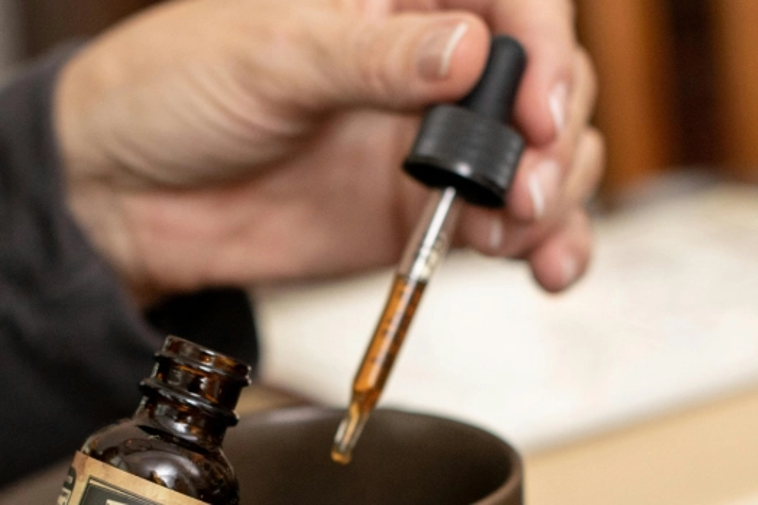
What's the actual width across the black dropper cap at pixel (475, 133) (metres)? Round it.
approx. 0.02 m

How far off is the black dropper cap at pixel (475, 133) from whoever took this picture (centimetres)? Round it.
approx. 28 cm

